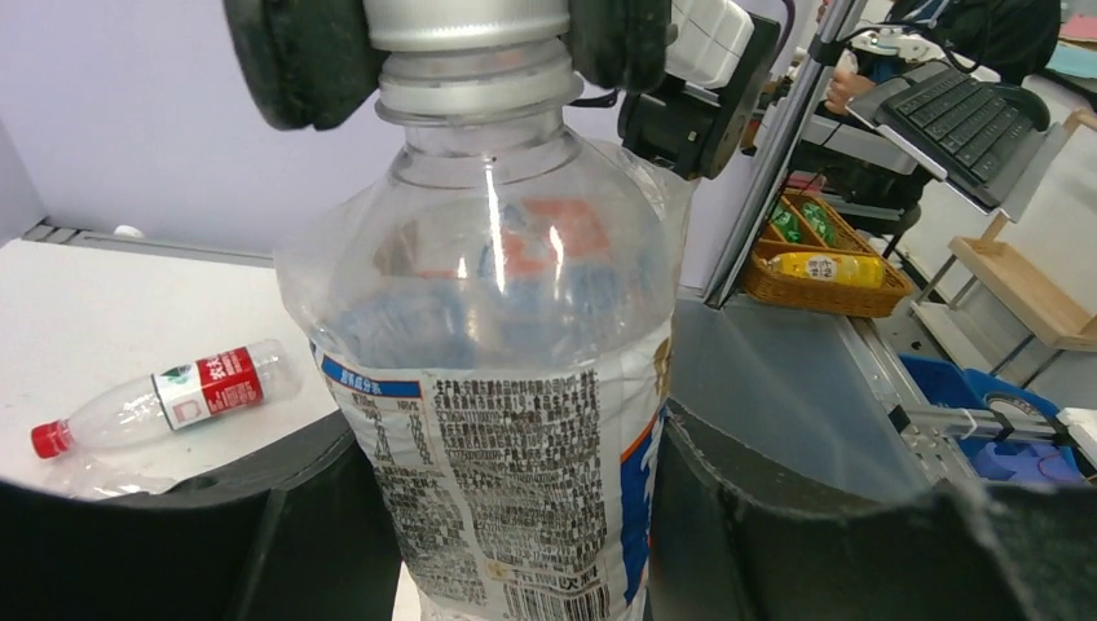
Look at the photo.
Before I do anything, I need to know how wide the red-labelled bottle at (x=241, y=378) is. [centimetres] approximately 6.1 cm
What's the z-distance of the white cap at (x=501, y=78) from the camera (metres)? approximately 0.074 m
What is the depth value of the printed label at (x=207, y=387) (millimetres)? approximately 575 mm
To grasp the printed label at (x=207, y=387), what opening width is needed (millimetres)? approximately 59 mm
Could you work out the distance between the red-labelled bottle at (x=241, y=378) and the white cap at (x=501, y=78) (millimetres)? approximately 617 mm
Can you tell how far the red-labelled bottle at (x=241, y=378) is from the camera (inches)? approximately 23.4 in
